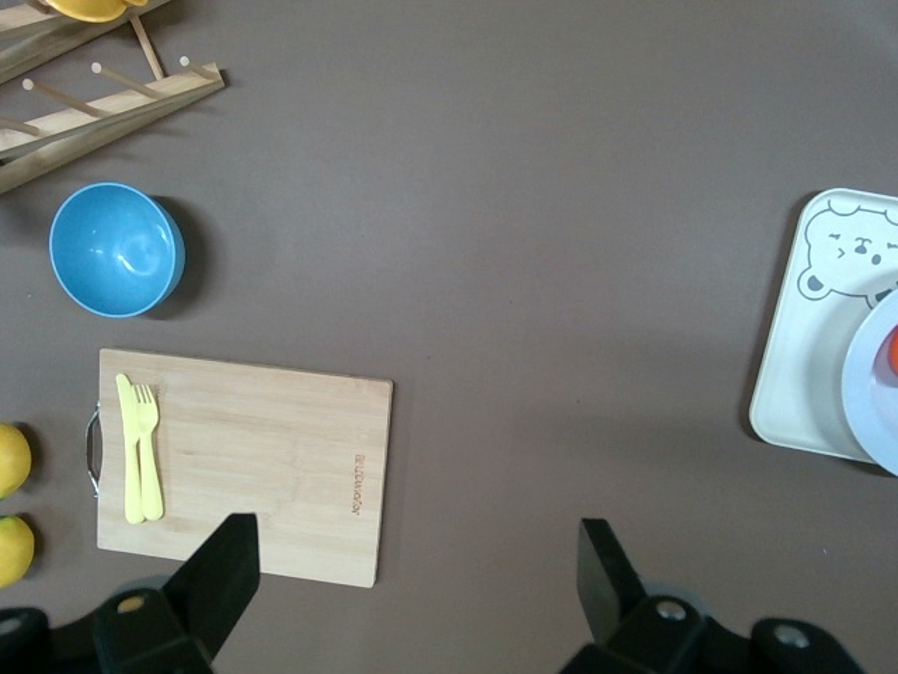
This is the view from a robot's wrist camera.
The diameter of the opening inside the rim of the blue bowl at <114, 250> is 12 cm.
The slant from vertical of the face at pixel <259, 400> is 89°.
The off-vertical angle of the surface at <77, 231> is 39°.
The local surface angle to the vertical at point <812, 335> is 89°.
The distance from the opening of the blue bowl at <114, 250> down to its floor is 4 cm.
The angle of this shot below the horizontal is 83°.
